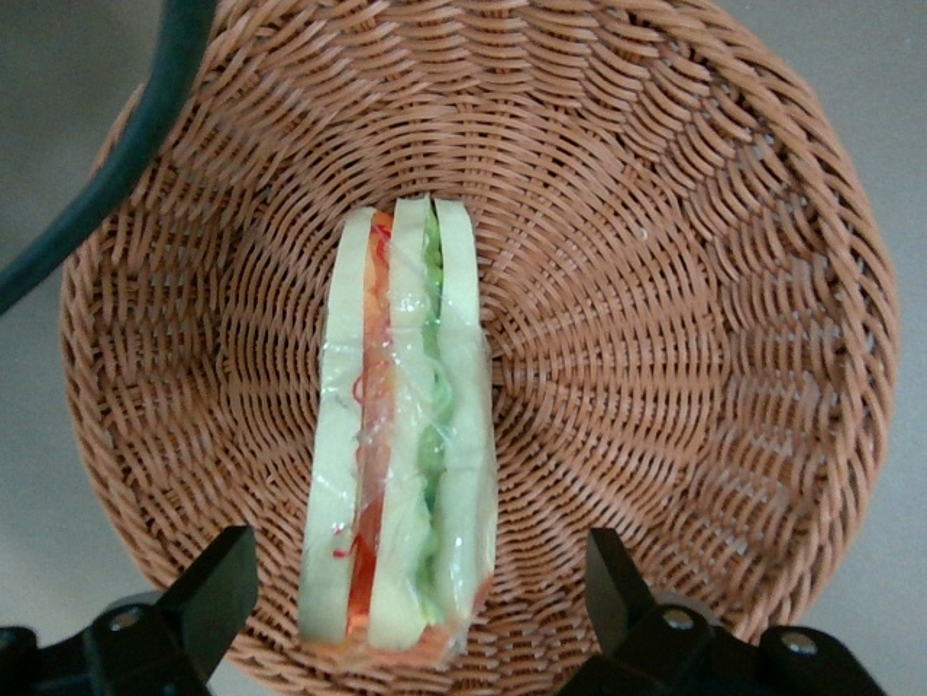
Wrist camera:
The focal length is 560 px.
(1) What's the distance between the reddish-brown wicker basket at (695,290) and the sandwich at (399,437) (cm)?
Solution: approx 13.5 cm
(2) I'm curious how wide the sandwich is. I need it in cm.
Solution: It measures about 5.1 cm.
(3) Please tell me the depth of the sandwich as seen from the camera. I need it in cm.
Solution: Roughly 15.2 cm from the viewpoint.
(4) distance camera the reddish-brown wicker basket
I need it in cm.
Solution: Close to 21.8 cm.
